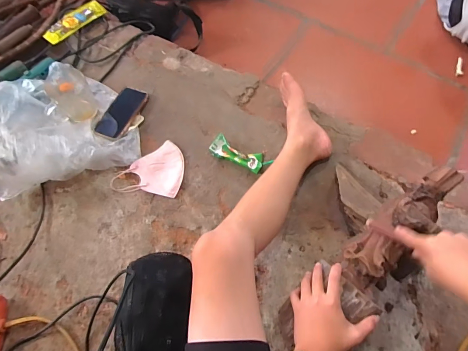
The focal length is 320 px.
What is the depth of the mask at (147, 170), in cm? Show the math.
Edges: (110, 181), (182, 181)
Actual size ≈ 16.0 cm
Size in the image = 182 − 110 = 72 px
Distance from the camera = focal length × actual size ÷ size in the image = 320 × 16.0 ÷ 72 = 71.1 cm
